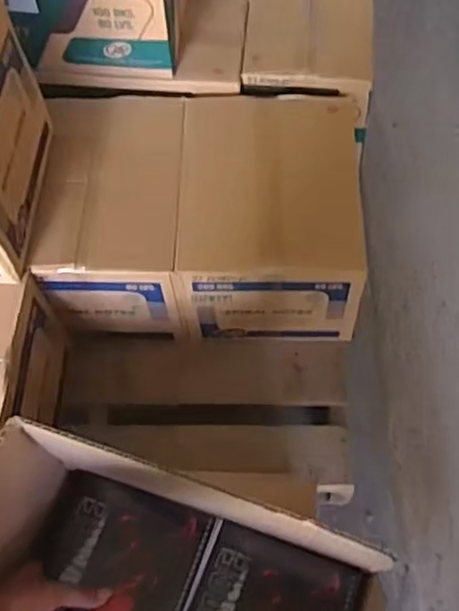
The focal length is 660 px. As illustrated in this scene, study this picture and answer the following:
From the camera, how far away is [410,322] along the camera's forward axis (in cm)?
156.2

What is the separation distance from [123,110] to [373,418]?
0.84 meters

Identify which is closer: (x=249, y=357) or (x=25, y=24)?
(x=25, y=24)

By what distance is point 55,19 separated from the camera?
1.22 meters

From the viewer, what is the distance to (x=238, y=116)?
1302mm

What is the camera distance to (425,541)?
4.316 feet

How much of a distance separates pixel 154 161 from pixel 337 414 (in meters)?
0.61

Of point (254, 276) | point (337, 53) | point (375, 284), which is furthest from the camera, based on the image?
point (375, 284)

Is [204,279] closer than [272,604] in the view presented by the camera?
No

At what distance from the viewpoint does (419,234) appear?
1.72 m

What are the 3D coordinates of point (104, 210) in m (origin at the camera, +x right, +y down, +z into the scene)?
(-0.227, -0.174, 1.217)

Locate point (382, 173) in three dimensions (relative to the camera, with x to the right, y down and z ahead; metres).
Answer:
(0.415, -0.359, 1.760)

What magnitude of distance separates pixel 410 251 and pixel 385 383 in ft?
1.28

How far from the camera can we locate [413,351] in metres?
1.52

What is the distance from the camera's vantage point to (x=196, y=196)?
1.24m

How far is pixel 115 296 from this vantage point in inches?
49.11

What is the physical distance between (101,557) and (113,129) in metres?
0.87

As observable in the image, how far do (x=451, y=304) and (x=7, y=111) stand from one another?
108.0 centimetres

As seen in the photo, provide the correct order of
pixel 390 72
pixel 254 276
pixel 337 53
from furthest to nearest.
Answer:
1. pixel 390 72
2. pixel 337 53
3. pixel 254 276

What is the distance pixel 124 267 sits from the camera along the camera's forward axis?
46.29 inches

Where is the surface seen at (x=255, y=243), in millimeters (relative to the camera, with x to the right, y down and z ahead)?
(48, -113, 1202)

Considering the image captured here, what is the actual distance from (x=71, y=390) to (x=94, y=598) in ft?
2.47
